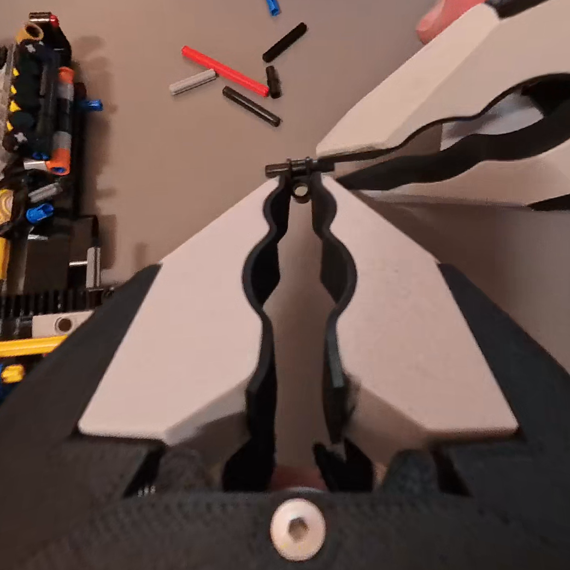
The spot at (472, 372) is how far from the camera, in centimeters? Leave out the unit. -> 7.3
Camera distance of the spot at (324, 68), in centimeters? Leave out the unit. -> 21.3
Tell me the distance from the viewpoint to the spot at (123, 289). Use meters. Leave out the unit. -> 0.090
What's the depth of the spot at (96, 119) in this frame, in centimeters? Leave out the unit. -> 19.6
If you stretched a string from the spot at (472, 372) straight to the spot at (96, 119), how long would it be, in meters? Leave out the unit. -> 0.192
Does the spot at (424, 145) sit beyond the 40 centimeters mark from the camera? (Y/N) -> N.
